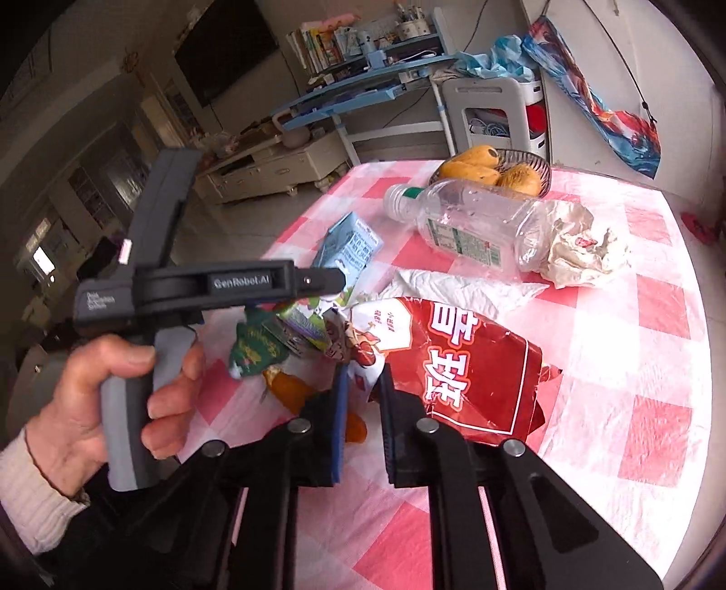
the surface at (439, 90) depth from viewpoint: 0.86 m
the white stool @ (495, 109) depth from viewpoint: 0.76 m
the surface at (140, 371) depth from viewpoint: 0.11 m
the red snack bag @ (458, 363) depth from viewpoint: 0.13 m
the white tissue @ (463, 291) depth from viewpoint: 0.19 m
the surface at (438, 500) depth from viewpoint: 0.05 m
